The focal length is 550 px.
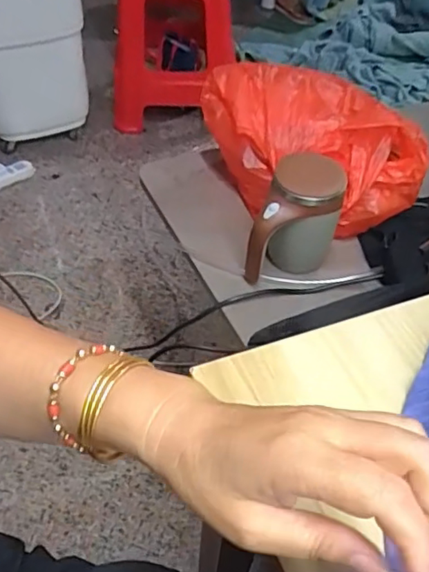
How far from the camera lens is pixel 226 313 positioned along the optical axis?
0.705 meters

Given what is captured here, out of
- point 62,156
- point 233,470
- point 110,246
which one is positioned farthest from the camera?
point 62,156

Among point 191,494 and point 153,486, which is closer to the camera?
point 191,494

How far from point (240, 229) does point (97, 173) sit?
108.4 cm

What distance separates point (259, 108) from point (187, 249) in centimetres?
24.6

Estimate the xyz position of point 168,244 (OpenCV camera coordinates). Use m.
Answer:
(-0.123, -0.111, 1.545)

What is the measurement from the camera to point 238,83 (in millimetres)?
828

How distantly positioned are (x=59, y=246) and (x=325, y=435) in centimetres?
143.5

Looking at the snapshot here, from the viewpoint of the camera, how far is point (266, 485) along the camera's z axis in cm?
21.8

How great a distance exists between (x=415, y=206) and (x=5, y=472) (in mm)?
908

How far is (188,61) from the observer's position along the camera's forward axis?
197.3cm

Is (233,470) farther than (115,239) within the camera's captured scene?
No

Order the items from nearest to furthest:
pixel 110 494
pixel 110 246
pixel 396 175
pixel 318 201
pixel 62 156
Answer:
pixel 318 201 → pixel 396 175 → pixel 110 494 → pixel 110 246 → pixel 62 156

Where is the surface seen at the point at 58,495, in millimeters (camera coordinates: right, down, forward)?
(-310, 415, 1071)

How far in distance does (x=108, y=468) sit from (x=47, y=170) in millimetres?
1019

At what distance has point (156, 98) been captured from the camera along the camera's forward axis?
1.857 metres

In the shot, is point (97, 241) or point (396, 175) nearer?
point (396, 175)

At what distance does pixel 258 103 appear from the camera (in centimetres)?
83.9

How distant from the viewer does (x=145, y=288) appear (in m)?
1.460

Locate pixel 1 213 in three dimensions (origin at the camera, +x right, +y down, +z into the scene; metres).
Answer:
(-0.587, -0.197, 1.595)

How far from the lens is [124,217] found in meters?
1.610

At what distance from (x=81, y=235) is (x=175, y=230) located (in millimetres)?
840

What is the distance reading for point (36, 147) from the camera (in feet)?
5.973
